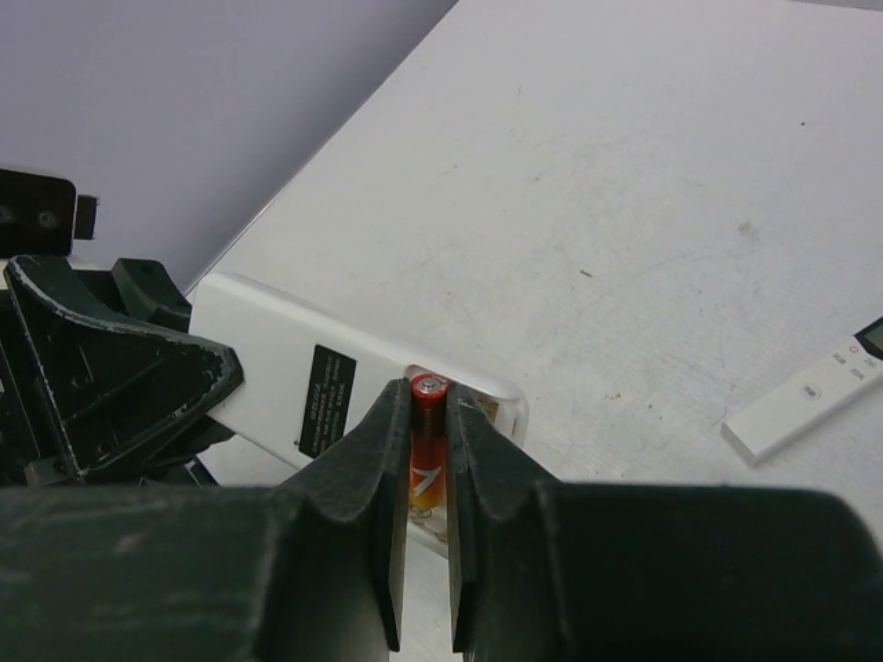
Input: If an editor dragged the two together until they overlapped, respecting occlusion by depth, which of the longer white remote or the red-orange battery at x=428, y=386 would get covered?
A: the red-orange battery
B: the longer white remote
Output: B
Input: In a 180-degree rotated copy of this photo, is the gripper to the left of the longer white remote?
A: yes
B: no
Output: B
Input: If things can only be pushed rightward in the camera's view, which of the red-orange battery at x=428, y=386 or the longer white remote should be pushed to widen the gap between them?
A: the red-orange battery
B: the longer white remote
Output: B
